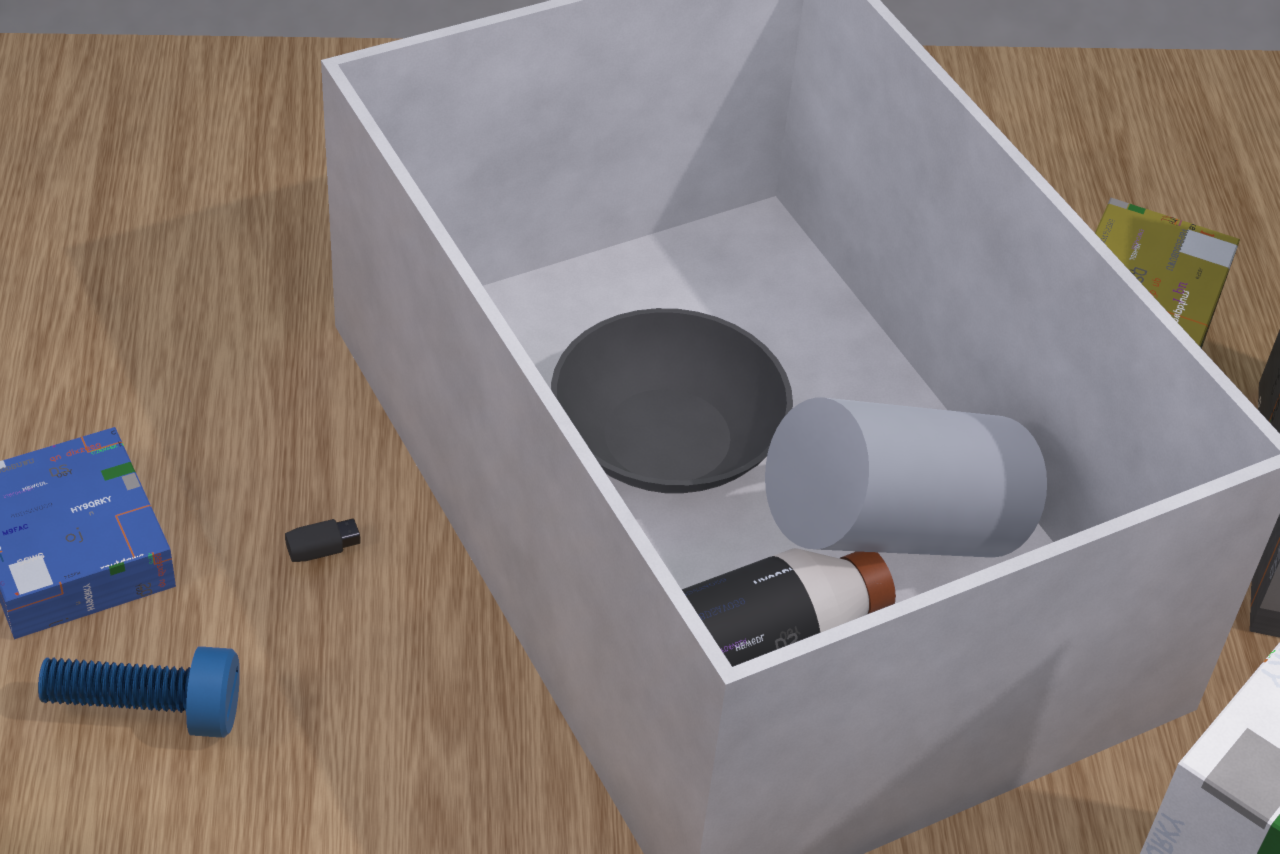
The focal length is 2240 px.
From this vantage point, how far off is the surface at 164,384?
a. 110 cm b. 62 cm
a. 110 cm
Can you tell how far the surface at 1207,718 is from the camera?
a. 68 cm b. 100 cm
b. 100 cm
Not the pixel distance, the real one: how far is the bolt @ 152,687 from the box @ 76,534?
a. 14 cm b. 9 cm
b. 9 cm
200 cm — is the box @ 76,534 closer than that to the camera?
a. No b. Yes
b. Yes
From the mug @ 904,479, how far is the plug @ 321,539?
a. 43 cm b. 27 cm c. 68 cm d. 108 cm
b. 27 cm
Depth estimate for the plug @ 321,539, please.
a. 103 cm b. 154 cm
a. 103 cm
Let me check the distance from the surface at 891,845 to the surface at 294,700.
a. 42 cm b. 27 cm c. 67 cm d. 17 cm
b. 27 cm
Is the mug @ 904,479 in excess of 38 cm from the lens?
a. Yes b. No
a. Yes
